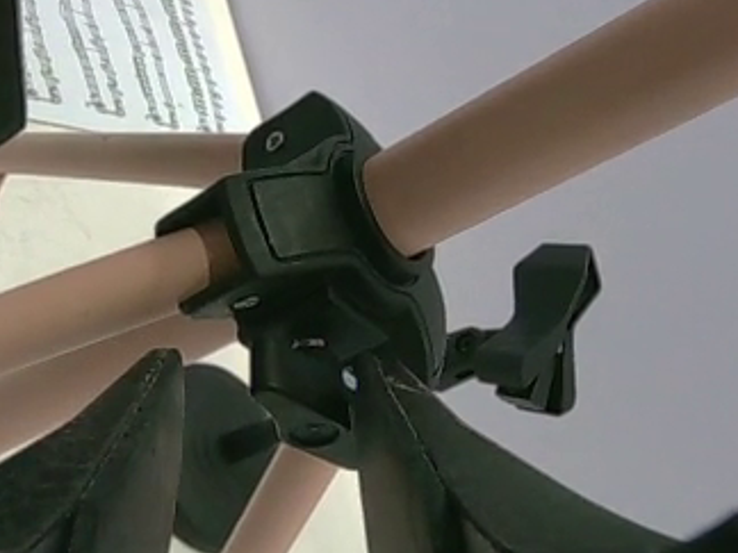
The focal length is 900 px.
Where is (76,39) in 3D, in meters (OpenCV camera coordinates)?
(-0.188, -0.152, 0.559)

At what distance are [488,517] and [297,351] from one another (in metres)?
0.068

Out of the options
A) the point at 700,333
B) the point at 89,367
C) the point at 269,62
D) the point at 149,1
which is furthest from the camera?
the point at 269,62

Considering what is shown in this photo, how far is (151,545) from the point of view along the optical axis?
0.112 m

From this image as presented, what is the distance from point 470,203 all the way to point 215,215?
4.1cm

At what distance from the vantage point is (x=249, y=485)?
0.508m

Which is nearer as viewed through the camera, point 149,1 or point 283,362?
point 283,362

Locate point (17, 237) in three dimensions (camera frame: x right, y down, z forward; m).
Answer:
(-0.185, -0.020, 0.456)

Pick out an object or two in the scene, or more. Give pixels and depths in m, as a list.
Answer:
- black joint [304, 256]: 0.140 m

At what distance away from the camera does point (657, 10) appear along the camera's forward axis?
129 mm

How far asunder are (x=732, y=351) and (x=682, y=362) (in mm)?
29

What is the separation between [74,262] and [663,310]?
0.348m

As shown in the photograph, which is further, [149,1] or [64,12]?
[149,1]

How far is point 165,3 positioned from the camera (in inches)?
26.13

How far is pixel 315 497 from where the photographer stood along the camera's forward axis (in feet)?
0.616

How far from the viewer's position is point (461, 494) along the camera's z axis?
88 millimetres

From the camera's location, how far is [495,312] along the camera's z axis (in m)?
0.614

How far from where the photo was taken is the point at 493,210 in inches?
5.85
